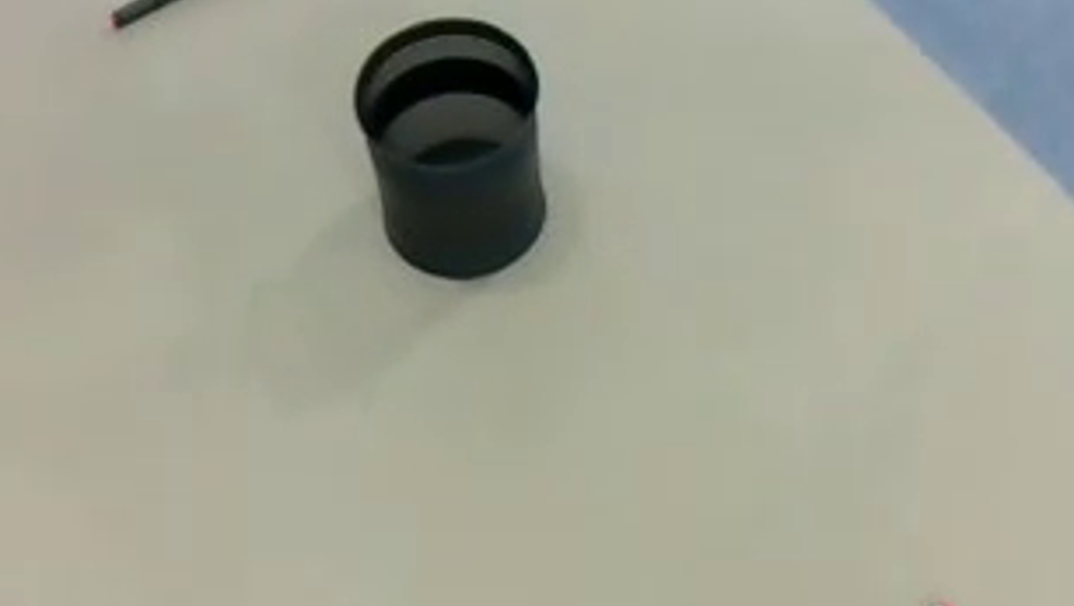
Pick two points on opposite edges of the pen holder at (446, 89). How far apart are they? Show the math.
Actual span ≈ 12.2 cm
Opposite edges: (441, 21), (456, 277)
Span in the image = √((456 - 441)² + (277 - 21)²) = 256 px
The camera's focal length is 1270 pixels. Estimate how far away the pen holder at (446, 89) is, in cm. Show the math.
Depth = focal length × actual span / span in the image = 1270 × 12.2 / 256 = 60.5 cm
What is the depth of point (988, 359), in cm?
57.7
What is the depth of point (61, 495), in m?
0.586
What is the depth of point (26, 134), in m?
0.686
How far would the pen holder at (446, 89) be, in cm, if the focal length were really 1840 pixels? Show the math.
Depth = focal length × actual span / span in the image = 1840 × 12.2 / 256 = 87.7 cm
